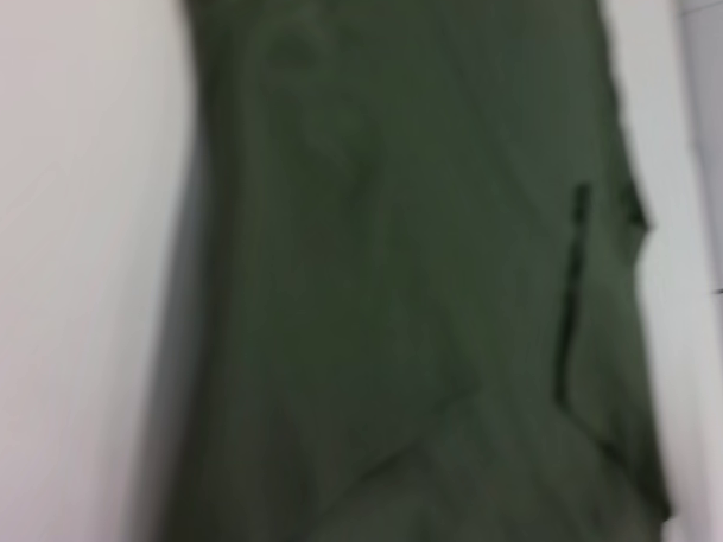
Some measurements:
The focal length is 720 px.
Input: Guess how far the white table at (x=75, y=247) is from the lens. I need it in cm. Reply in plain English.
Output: The white table at (x=75, y=247) lies at roughly 19.8 cm from the camera.
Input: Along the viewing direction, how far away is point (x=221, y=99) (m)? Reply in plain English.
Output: Looking through the camera, point (x=221, y=99) is about 0.254 m away.
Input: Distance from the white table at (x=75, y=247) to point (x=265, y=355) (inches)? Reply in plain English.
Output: Straight-line distance, point (x=265, y=355) to the white table at (x=75, y=247): 3.1 in.
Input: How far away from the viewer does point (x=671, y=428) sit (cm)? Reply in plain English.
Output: The estimated depth of point (x=671, y=428) from the camera is 68.3 cm.
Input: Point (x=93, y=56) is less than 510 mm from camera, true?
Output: Yes
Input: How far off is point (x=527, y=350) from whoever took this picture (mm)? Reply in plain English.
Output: From the lens, point (x=527, y=350) is about 436 mm away.
